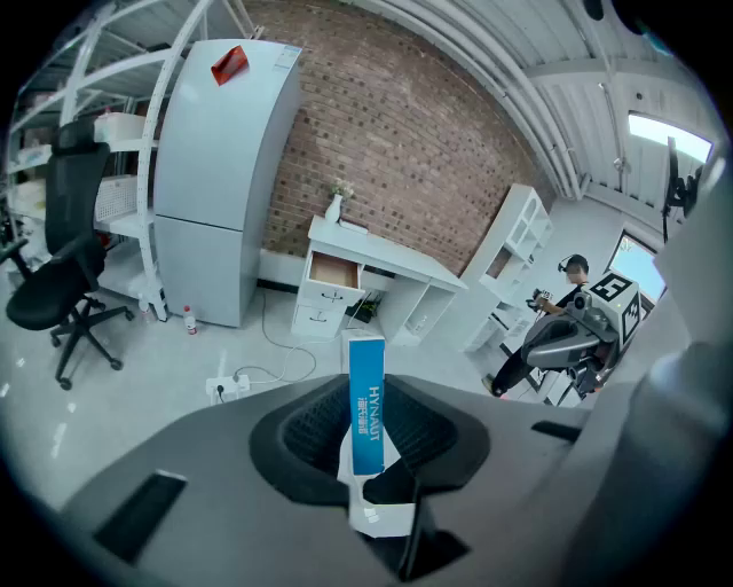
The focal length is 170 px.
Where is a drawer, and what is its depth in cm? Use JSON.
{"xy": [312, 321], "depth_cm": 126.1}
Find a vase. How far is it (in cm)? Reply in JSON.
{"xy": [335, 211], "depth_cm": 129.1}
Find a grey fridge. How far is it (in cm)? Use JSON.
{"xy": [230, 178], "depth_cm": 57.4}
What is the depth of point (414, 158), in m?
1.277
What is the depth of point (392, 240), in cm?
169.0
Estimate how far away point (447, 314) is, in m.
2.266
